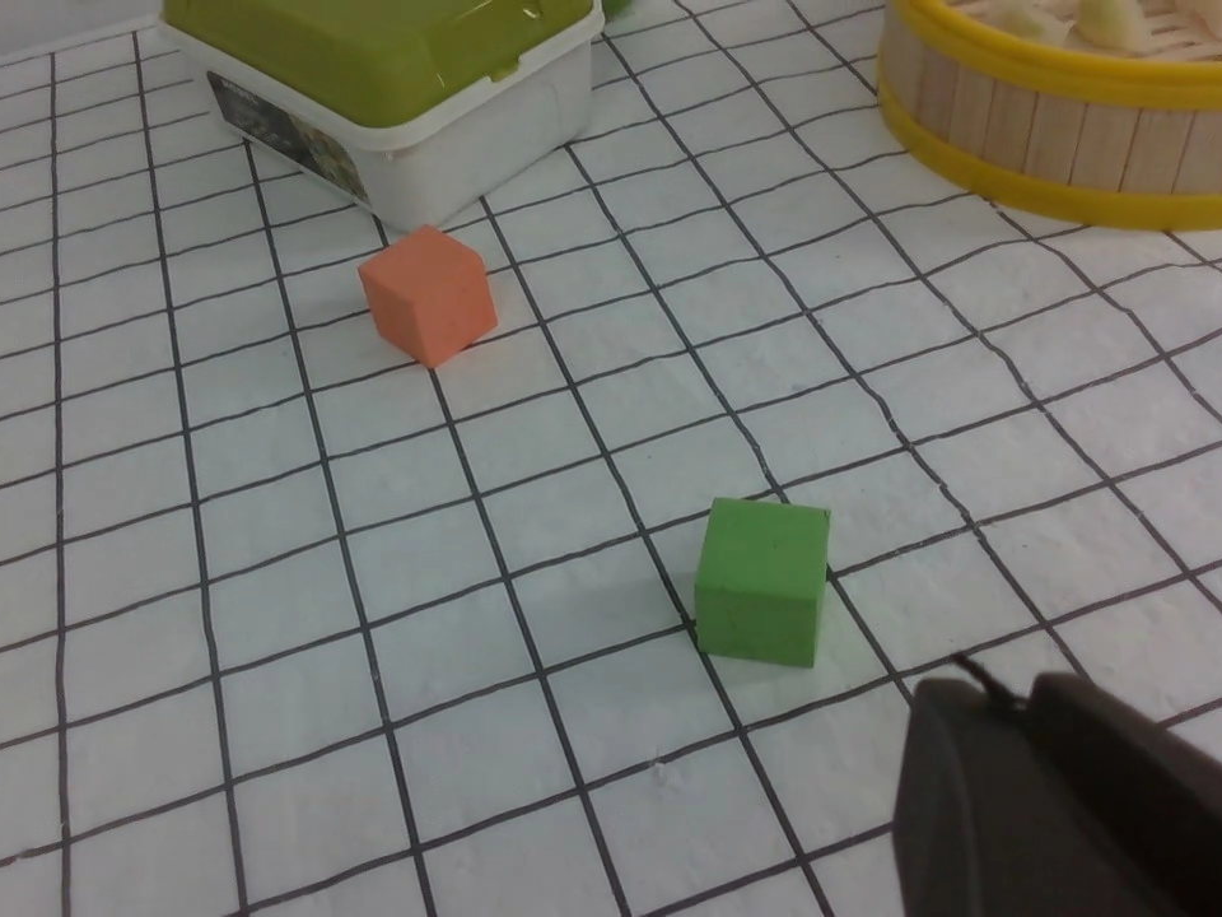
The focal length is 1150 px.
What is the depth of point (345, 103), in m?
0.475
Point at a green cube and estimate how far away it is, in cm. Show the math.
Position in the image: (763, 583)
Endpoints: (749, 660), (773, 502)
Size in pixels = √((773 - 749)² + (660 - 502)²) = 160 px
Actual size ≈ 4.8 cm
Distance from the camera = focal length · actual size / size in pixels = 1150 · 4.8 / 160 = 34.5 cm
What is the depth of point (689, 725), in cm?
33.5
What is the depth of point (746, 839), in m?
0.311
